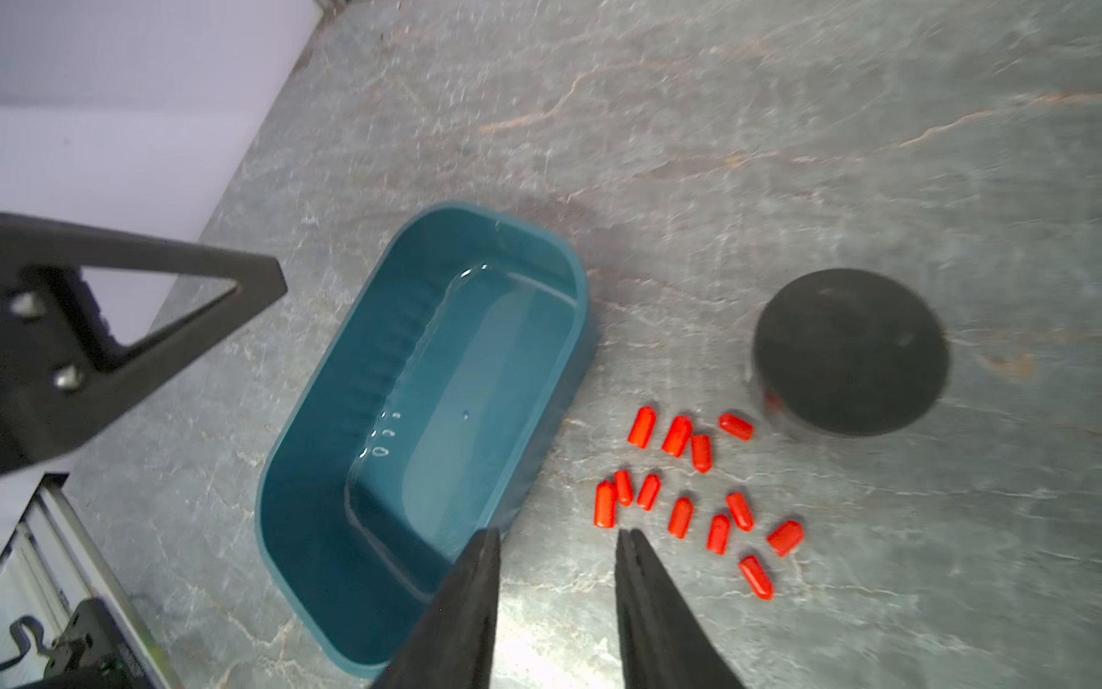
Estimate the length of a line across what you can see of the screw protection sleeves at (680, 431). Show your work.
Physical size ≈ 2.3 cm
Opposite edges: (670, 454), (687, 416)
Apparent size = √((687 - 670)² + (454 - 416)²) = 42 px
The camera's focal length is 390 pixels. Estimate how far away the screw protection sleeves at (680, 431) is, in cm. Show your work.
Distance from the camera = focal length × physical size / apparent size = 390 × 2.3 / 42 = 21.4 cm
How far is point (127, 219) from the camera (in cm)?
46.3
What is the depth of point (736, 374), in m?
0.230
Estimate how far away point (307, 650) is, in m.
0.278
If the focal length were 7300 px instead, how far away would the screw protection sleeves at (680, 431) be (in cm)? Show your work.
Distance from the camera = focal length × physical size / apparent size = 7300 × 2.3 / 42 = 399.8 cm
